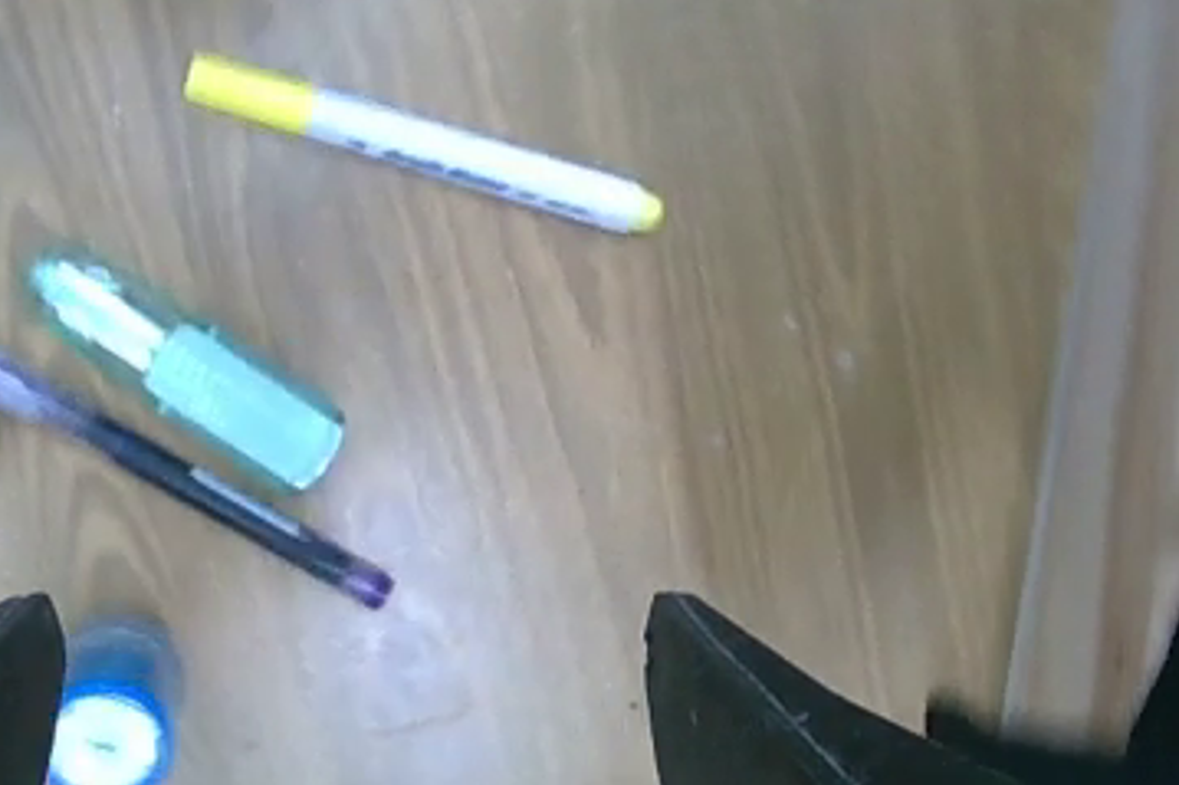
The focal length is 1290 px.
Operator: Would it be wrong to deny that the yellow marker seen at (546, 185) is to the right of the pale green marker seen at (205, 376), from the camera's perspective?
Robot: yes
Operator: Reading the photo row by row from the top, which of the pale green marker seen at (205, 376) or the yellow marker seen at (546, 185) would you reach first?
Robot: the yellow marker
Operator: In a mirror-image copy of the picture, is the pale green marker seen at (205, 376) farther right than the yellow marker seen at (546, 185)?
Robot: yes
